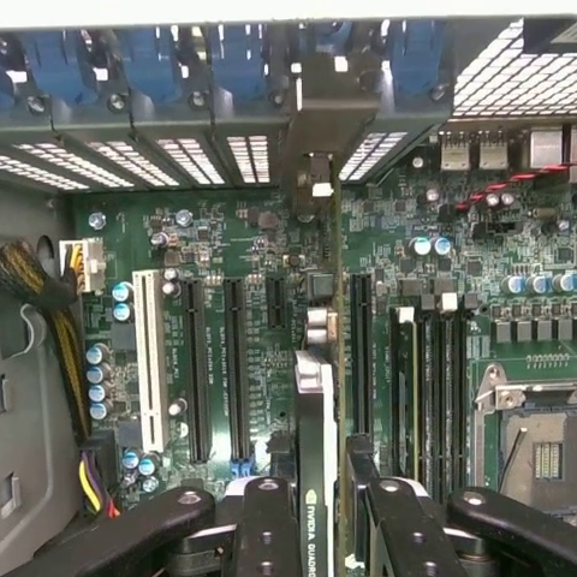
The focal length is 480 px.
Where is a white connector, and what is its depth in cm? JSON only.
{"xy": [91, 281], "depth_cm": 21.2}
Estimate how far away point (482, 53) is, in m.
0.134
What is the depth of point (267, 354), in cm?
23.5
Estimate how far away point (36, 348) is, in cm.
20.0
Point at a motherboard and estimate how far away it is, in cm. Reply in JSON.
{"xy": [487, 317], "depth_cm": 23.7}
